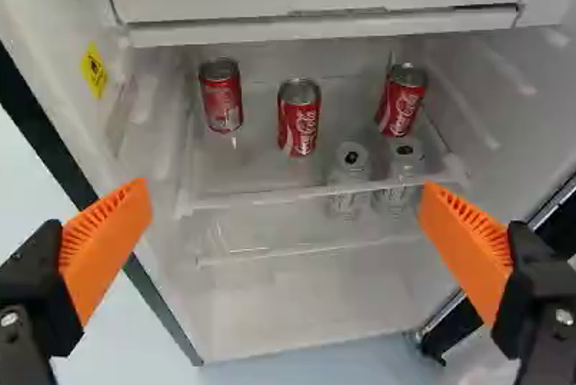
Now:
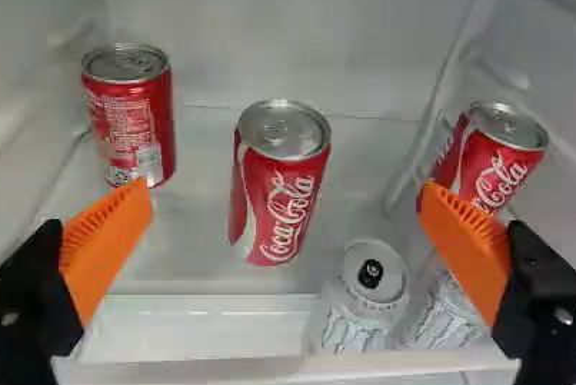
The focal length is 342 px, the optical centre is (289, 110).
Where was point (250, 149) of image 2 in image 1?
[285, 102]
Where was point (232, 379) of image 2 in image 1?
[291, 196]
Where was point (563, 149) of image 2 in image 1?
[446, 83]
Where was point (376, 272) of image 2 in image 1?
[354, 157]
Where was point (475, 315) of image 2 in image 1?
[406, 171]
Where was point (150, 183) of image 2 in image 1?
[234, 127]
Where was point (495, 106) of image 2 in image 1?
[404, 66]
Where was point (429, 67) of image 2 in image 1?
[384, 39]
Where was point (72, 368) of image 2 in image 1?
[228, 197]
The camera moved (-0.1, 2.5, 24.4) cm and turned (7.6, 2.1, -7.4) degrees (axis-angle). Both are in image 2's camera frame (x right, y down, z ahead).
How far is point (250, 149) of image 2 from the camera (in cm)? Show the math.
In image 1: (285, 102)
Lens distortion: small
With the camera's turn undone = (285, 102) rotated by (-7.6, -2.1, 7.4) degrees = (271, 146)
Shift in x = 271 - 250 = 21 px
Pixels from centre = 271 - 289 = -18 px
Depth = (focal length * move right - pixels from centre * move ahead) / shift = (342 * (-0.1) - (-18) * 24.4) / 21 = (-34.2 - (-439.2)) / 21 = 405 / 21 = 19.3 cm
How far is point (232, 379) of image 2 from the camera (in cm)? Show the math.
In image 1: (291, 196)
Lens distortion: small
With the camera's turn undone = (291, 196) rotated by (-7.6, -2.1, 7.4) degrees = (264, 245)
Shift in y = 245 - 379 = -134 px
Pixels from centre = 245 - 110 = 135 px
Depth = (focal length * move down - pixels from centre * move ahead) / shift = (342 * 2.5 - 135 * 24.4) / (-134) = (855 - 3294) / (-134) = -2439 / (-134) = 18.2 cm
